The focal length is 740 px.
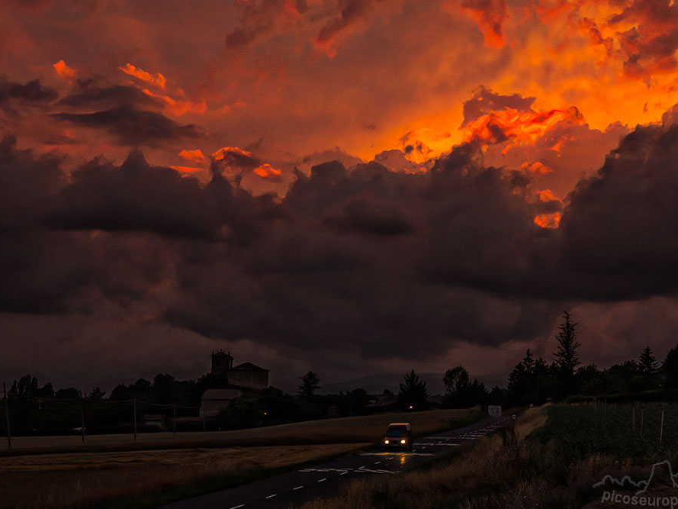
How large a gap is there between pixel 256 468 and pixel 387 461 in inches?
316

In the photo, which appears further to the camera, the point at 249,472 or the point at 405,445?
the point at 405,445

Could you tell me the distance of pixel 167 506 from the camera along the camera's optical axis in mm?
28438

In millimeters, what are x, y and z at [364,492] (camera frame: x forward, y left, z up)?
(26045, -916, -8385)

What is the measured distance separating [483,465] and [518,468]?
4.22m

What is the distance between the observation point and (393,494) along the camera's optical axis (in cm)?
2579

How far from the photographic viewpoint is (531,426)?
57.3m

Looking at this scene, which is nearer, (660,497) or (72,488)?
(660,497)

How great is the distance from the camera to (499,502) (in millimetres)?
19870

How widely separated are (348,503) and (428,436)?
5598cm

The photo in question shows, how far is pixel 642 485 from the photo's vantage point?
20.4 metres

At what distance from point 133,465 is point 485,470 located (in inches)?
1419

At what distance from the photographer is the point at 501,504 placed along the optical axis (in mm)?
19403

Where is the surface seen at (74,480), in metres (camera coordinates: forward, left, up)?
(44.84, 15.90, -13.59)

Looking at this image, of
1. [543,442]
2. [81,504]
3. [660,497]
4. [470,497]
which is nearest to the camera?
[660,497]

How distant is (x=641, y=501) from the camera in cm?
1789

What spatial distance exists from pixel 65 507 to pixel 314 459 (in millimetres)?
21551

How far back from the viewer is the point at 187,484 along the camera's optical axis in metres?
35.5

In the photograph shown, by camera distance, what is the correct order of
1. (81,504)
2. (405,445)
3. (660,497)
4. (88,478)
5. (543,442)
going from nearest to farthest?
(660,497), (81,504), (543,442), (88,478), (405,445)

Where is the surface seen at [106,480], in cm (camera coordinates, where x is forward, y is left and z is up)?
(4273, 1333, -1296)

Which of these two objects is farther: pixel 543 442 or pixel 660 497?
pixel 543 442

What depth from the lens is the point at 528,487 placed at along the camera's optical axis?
20.2 m

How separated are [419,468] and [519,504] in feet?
68.0
